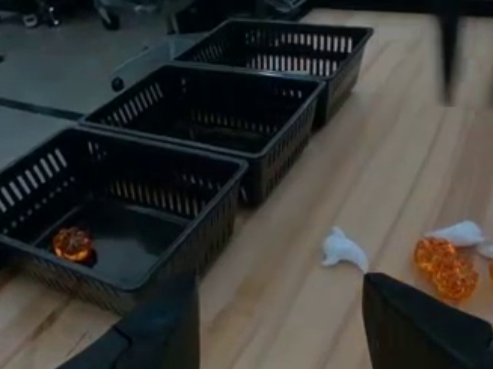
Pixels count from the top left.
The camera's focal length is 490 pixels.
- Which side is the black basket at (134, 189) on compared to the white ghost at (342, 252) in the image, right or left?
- left
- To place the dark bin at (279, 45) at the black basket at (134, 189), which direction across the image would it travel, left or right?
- left
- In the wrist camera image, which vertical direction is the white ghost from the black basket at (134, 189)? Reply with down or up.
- down
